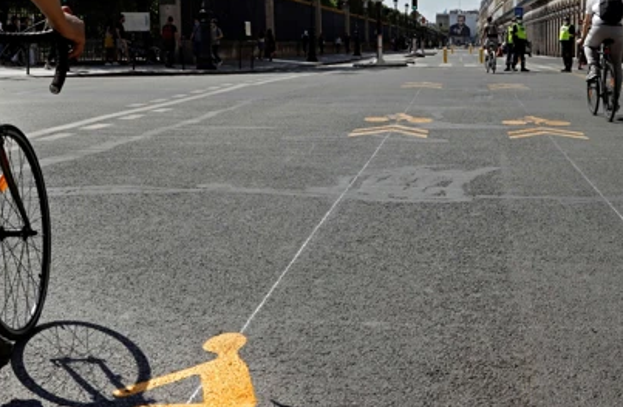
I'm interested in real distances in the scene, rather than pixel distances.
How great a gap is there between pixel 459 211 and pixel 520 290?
200 cm

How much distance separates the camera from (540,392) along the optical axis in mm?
3175

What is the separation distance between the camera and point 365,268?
4.91m

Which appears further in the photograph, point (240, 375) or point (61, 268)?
point (61, 268)

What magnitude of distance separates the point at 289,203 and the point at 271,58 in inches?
1679

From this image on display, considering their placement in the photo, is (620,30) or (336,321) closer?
(336,321)

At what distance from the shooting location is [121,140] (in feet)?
35.8

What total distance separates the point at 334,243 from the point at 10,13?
4749 centimetres

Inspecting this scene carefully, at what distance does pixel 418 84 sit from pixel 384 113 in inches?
397

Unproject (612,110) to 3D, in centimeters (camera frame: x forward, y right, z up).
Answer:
(1275, 370, 114)

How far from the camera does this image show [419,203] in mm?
6716

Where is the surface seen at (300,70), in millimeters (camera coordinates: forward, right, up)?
(38322, -375, 4775)

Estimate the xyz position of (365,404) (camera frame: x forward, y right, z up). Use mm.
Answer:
(3112, 159, -587)

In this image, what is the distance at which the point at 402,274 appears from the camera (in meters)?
4.77

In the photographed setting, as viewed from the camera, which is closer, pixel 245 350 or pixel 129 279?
pixel 245 350

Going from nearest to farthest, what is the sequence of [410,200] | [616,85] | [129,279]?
[129,279], [410,200], [616,85]

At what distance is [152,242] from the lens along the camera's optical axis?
5596mm

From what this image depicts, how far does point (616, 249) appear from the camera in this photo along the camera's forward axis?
17.2ft

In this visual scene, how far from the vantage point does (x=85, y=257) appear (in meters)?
5.22

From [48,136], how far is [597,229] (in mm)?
7026

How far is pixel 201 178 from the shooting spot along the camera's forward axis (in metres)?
7.96

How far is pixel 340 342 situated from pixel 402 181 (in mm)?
4052

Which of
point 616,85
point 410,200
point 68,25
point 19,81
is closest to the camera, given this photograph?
point 68,25
